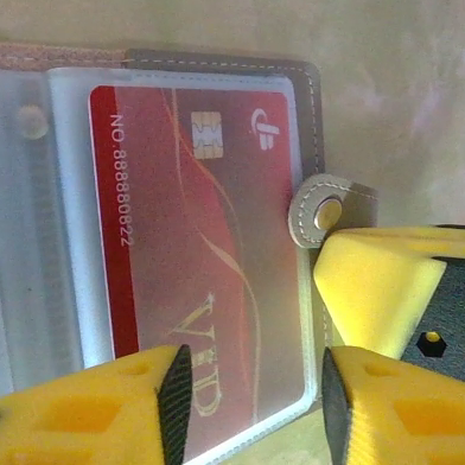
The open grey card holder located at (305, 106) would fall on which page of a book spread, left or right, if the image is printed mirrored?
left
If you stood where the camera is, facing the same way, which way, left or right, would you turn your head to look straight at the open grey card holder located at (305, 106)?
right
